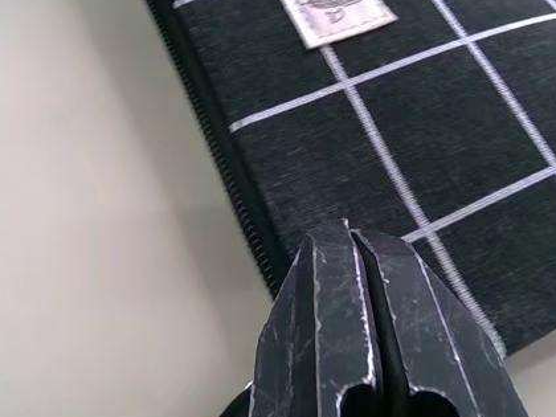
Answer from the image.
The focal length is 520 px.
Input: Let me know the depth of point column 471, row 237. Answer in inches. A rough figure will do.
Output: 4
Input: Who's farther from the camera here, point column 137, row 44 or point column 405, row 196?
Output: point column 137, row 44
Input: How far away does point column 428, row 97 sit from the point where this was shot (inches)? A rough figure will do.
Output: 5
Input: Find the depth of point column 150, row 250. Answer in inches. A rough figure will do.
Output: 5
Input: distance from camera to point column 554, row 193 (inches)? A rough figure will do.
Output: 5
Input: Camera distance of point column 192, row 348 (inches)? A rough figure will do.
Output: 5
